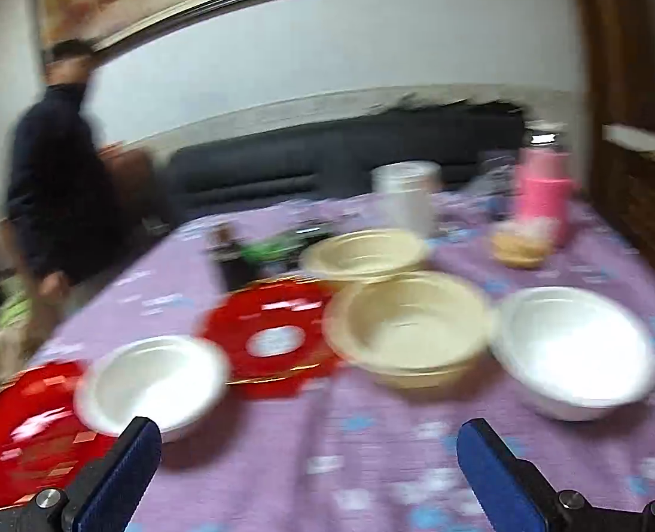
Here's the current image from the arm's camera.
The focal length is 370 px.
(1) What's the 3D distance point [428, 69] to the white jar at [404, 193]?
Solution: around 1344 millimeters
(2) Quick one: depth of the cream bowl at [413, 328]?
Solution: around 363 millimeters
(3) Is the pink flask at [541, 193] less than 330 millimeters out from the lens? (Y/N)
Solution: N
(4) Is the white jar at [404, 193] farther from the camera than the large red plate at [26, 452], or is it the other way around?
Solution: the white jar
(5) For the purple flowered tablecloth at [374, 499] and point [153, 175], whose distance to the camera is larger?
Solution: point [153, 175]
(6) I need to know which of the small white bowl at [155, 383] and point [394, 446] is farther from the camera.
Solution: the small white bowl at [155, 383]
